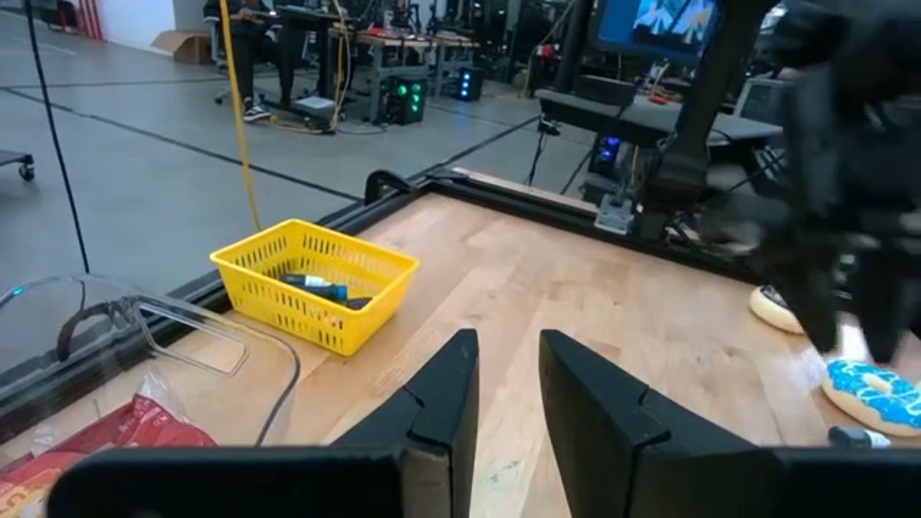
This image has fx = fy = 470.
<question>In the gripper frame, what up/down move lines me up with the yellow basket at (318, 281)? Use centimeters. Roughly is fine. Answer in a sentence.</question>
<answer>The up/down move of the end effector in its own frame that lines it up with the yellow basket at (318, 281) is 12 cm down.</answer>
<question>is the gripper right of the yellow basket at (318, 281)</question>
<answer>yep</answer>
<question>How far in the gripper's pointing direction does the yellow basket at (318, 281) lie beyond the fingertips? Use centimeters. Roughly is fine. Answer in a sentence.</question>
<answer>Only counting the approach direction, the yellow basket at (318, 281) is forward of the fingertip plane by 33 cm.</answer>
